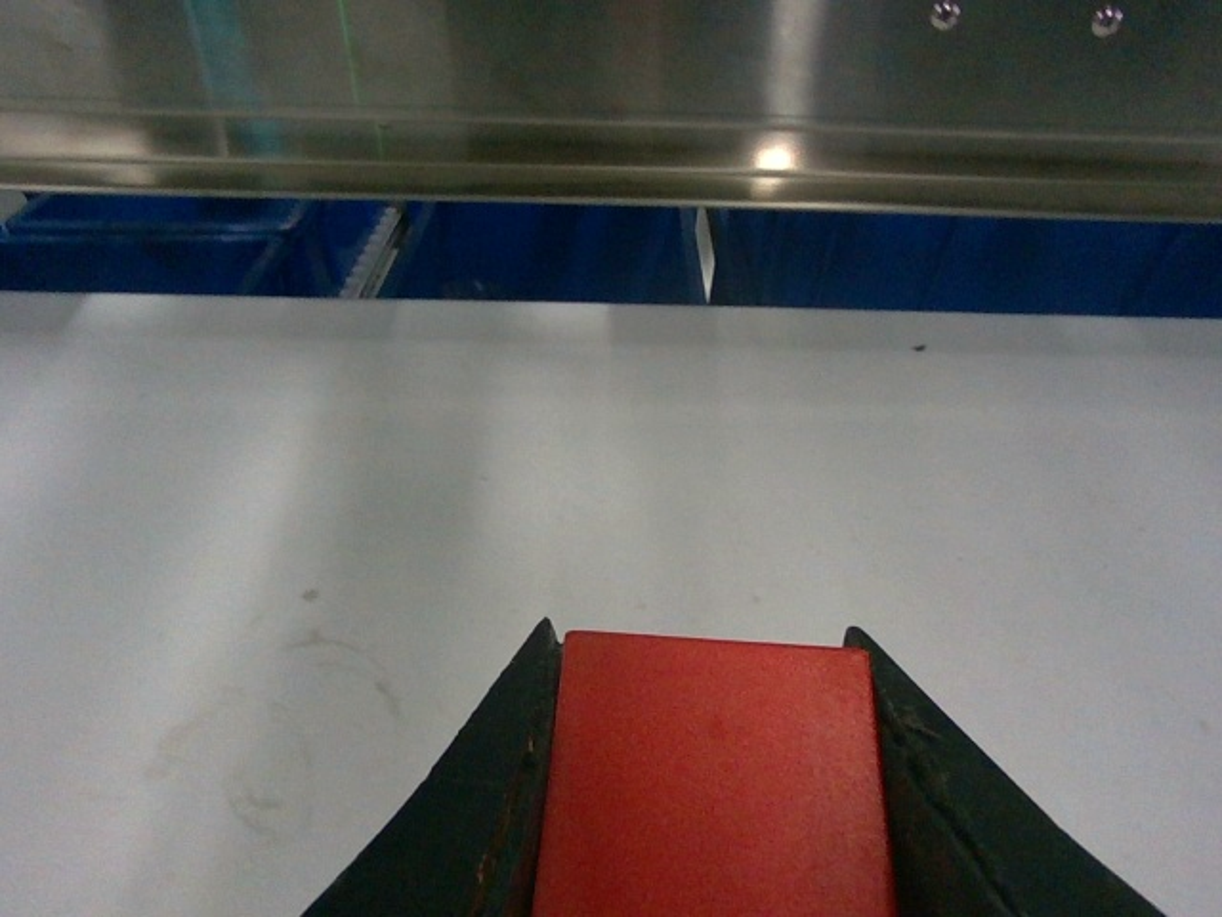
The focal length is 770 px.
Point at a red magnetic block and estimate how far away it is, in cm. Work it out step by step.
Location: (715, 784)
Opposite edges: (550, 774), (879, 774)
Apparent size = 879 − 550 = 329 px
Physical size ≈ 3.4 cm
Distance = focal length × physical size ÷ apparent size = 770 × 3.4 ÷ 329 = 8.0 cm
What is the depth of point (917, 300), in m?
0.684
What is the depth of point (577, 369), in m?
0.373
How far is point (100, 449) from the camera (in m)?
0.334
